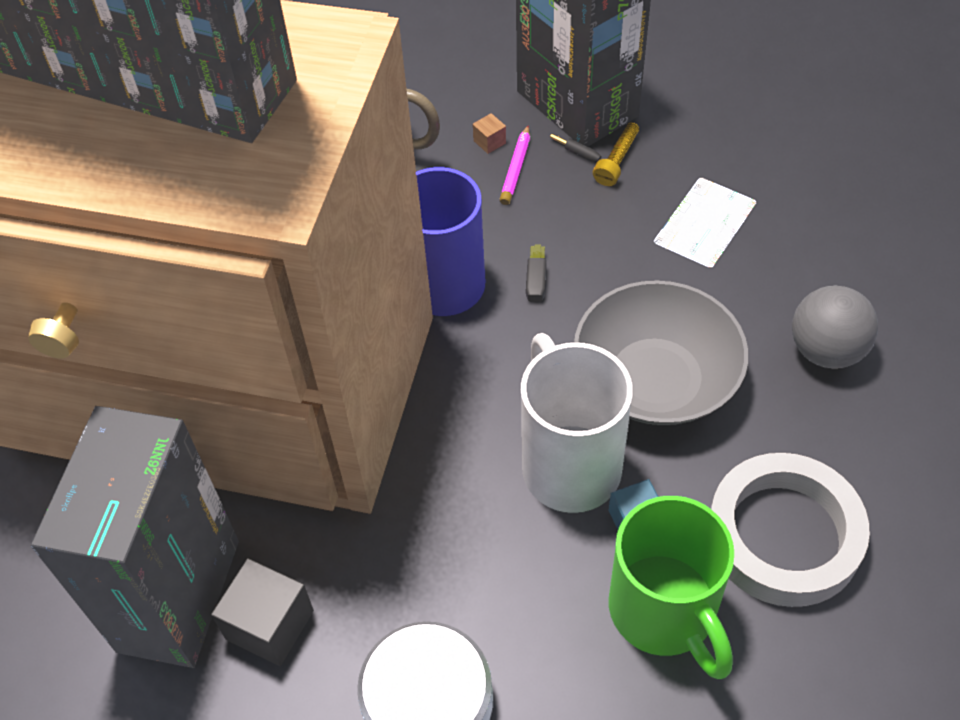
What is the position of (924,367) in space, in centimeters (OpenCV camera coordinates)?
(34.1, 0.6, 90.0)

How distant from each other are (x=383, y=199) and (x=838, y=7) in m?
0.627

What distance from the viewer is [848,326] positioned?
33.66 inches

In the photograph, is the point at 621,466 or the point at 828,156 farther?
the point at 828,156

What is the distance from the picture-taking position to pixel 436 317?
0.944m

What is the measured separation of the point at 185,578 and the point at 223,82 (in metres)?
0.317

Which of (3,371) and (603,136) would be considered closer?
(3,371)

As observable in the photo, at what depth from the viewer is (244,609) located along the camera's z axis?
76.0 cm

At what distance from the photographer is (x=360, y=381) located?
2.473ft

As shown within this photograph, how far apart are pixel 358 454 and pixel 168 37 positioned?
0.990 feet

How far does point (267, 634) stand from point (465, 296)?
316 mm

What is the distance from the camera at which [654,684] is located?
2.515 ft

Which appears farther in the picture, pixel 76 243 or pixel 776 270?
pixel 776 270

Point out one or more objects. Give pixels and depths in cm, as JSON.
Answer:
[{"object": "bolt", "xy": [610, 165], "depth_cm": 100.2}, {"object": "box", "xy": [139, 535], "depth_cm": 66.3}]

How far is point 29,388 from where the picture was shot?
0.780 m

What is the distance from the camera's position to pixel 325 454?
0.785 m

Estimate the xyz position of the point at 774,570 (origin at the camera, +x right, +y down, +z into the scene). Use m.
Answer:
(0.197, 0.141, 0.783)

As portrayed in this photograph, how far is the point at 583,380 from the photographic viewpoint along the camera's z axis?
0.824 m
